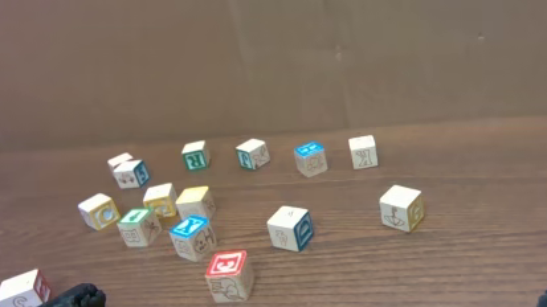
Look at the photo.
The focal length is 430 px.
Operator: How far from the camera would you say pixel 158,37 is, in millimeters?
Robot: 700 millimetres
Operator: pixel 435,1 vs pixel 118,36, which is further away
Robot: pixel 118,36
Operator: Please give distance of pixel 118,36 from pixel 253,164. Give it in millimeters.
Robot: 337 millimetres
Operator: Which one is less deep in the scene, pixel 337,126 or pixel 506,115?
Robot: pixel 506,115
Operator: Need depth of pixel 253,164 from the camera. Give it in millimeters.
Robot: 582 millimetres
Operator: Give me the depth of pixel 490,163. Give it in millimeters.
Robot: 457 millimetres
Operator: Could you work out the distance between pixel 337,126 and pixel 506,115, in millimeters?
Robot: 243 millimetres
